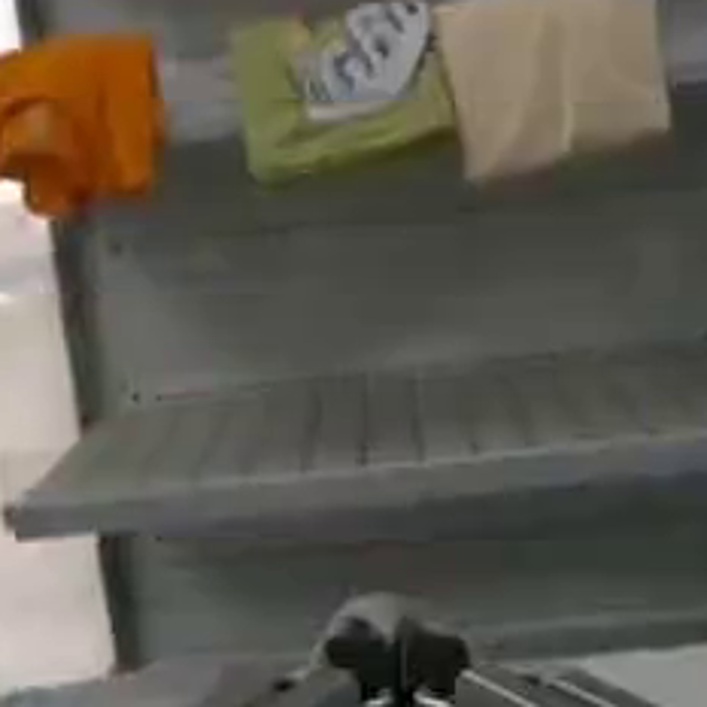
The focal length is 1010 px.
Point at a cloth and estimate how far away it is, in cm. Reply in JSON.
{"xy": [550, 47], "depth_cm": 89.3}
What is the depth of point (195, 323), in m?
1.34
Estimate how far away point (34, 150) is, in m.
0.90
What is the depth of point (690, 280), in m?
1.29
